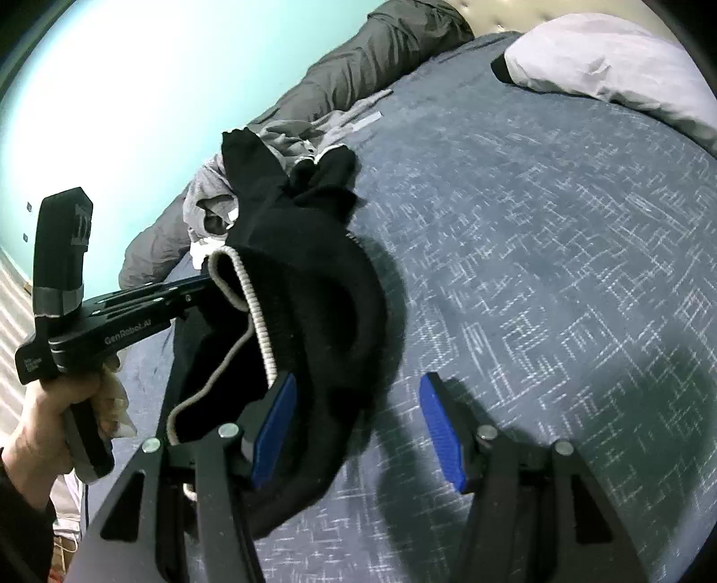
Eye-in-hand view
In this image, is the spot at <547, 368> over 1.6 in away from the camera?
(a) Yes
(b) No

(a)

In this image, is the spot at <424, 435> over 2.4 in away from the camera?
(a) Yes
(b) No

(a)

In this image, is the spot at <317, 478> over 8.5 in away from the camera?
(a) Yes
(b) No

(b)

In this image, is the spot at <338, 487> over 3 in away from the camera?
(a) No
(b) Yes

(b)

